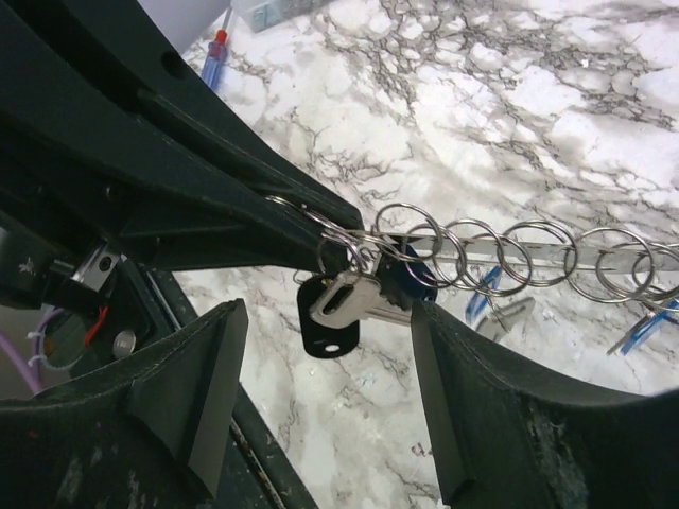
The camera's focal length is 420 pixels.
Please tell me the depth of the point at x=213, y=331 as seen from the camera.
11 cm
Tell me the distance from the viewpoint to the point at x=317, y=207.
14 cm
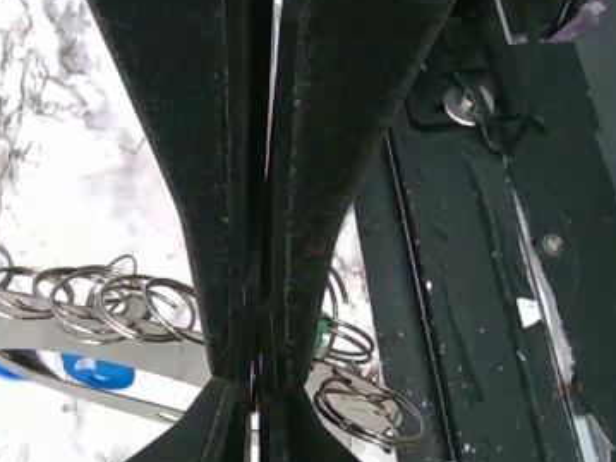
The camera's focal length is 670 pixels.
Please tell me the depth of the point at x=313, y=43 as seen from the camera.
7 cm
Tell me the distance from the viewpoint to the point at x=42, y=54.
42 cm
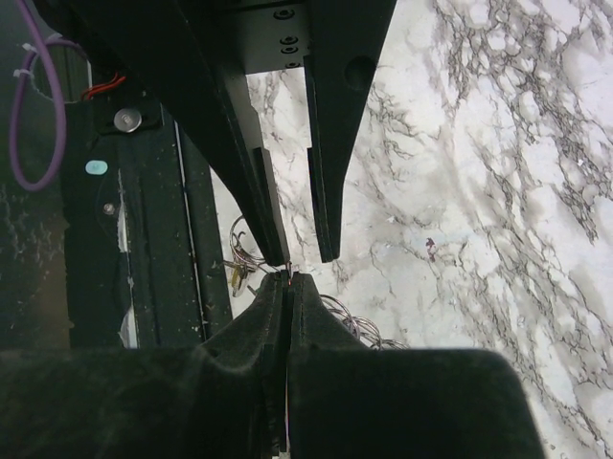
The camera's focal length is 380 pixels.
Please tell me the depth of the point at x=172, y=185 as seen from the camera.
40 cm
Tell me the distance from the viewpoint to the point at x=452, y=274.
38 cm
